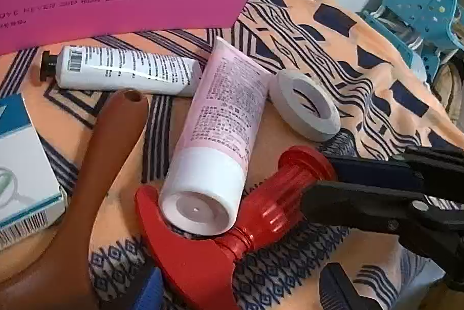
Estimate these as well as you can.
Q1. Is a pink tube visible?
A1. yes

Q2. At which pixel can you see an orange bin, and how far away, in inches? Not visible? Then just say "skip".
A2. skip

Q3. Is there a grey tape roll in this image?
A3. yes

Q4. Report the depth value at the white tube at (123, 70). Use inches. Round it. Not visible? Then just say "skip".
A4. ~6 inches

